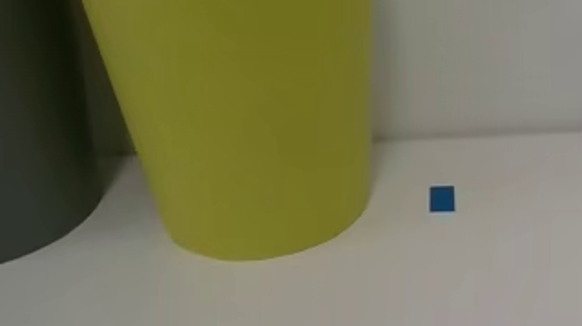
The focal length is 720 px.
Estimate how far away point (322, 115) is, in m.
0.457
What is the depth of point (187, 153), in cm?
44.6
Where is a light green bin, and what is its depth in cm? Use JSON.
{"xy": [243, 61], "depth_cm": 41.1}
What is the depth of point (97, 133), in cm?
62.8
